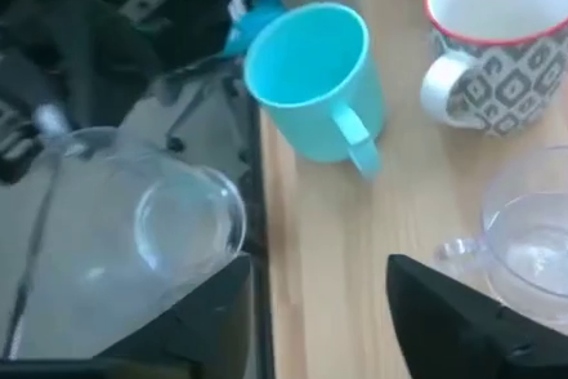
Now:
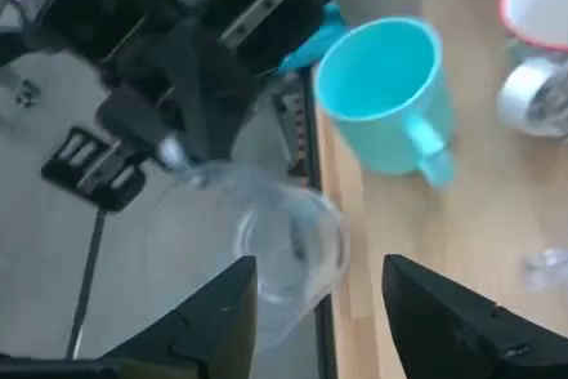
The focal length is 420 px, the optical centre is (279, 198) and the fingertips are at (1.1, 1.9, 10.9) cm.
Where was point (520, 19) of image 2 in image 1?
[441, 12]
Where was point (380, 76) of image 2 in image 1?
[312, 63]
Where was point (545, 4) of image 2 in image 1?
out of view
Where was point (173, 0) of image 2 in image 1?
out of view
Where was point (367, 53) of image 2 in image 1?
[298, 39]
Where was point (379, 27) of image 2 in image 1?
[310, 13]
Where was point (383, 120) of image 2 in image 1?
[310, 107]
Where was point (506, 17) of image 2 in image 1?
[428, 9]
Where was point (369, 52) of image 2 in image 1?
[300, 37]
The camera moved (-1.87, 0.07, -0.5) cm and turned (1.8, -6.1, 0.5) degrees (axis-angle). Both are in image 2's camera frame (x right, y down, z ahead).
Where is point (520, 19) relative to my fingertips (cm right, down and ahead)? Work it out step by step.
Same point in image 1: (441, 12)
Lens distortion: small
With the camera's turn undone = (441, 12) rotated by (-1.8, 6.1, -0.5) degrees = (490, 17)
Shift in x = 490 - 520 = -30 px
Pixels from centre = 490 - 279 = 211 px
Depth = (focal length * move right - pixels from centre * move ahead) / shift = (420 * (-1.87) - 211 * (-0.5)) / (-30) = (-785.4 - (-105.5)) / (-30) = -679.9 / (-30) = 22.7 cm
Right of the camera ≈ 13.3 cm
Down from the camera ≈ -9.7 cm
From the fingertips = (right, down, depth) - fingertips = (13.3, -9.7, 22.7) - (1.1, 1.9, 10.9) = (12.2, -11.6, 11.8) cm
Would closing now pinch that exact spot? no
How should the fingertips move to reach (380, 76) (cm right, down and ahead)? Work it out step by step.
Same point in image 1: (312, 63)
Lens distortion: small
With the camera's turn undone = (312, 63) rotated by (-1.8, 6.1, -0.5) degrees = (356, 75)
Shift in x = 356 - 380 = -24 px
Pixels from centre = 356 - 279 = 77 px
Depth = (focal length * move right - pixels from centre * move ahead) / shift = (420 * (-1.87) - 77 * (-0.5)) / (-24) = (-785.4 - (-38.5)) / (-24) = -746.9 / (-24) = 31.1 cm
Right of the camera = (x - centre x) * depth / focal length = (380 - 279) * 31.1 / 420 = 7.5 cm
Down from the camera = (y - centre y) * depth / focal length = (76 - 198) * 31.1 / 420 = -9.0 cm
From the fingertips = (right, down, depth) - fingertips = (7.5, -9.0, 31.1) - (1.1, 1.9, 10.9) = (6.4, -10.9, 20.2) cm
Would closing now pinch that exact spot? no
